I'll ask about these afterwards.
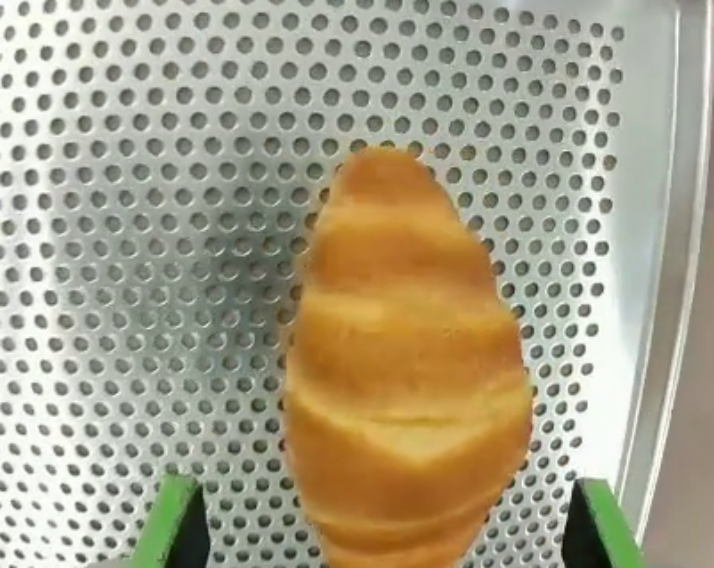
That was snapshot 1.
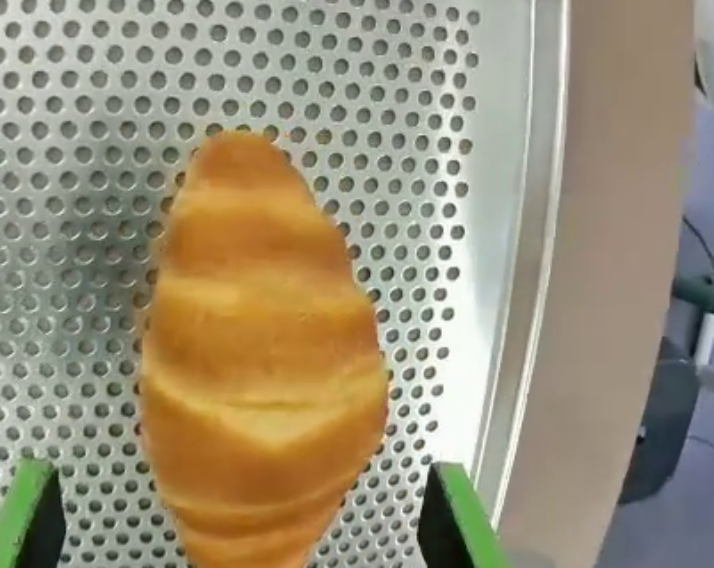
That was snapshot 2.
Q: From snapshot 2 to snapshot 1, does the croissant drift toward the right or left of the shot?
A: Right
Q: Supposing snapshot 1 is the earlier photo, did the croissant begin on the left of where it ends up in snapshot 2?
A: No
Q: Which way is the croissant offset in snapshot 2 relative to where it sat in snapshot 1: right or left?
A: Left
